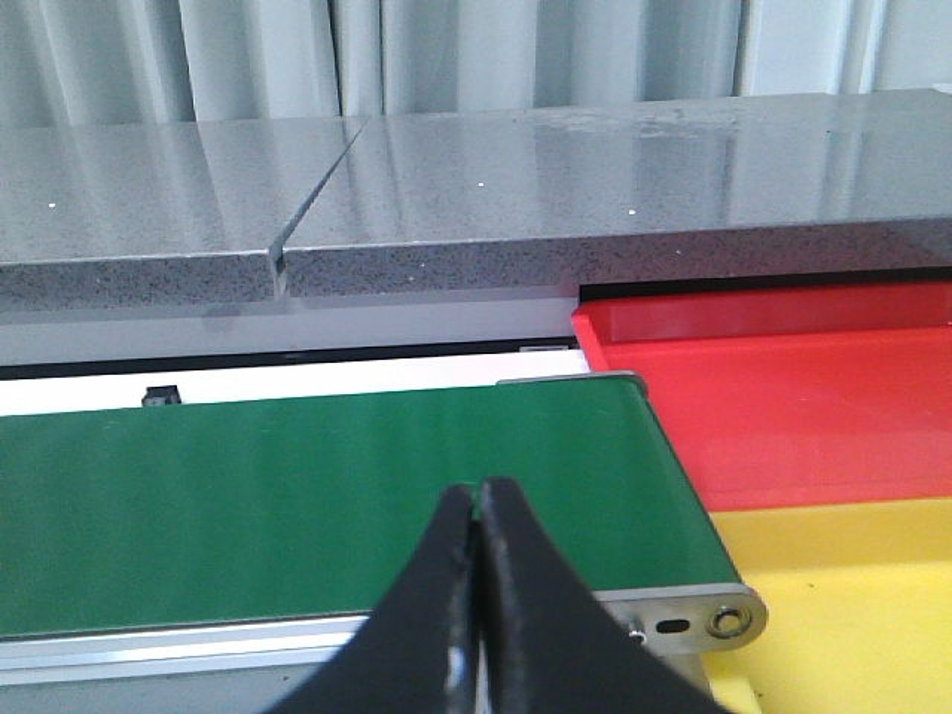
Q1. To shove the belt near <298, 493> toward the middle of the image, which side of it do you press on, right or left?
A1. left

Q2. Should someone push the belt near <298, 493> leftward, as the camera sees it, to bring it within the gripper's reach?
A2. no

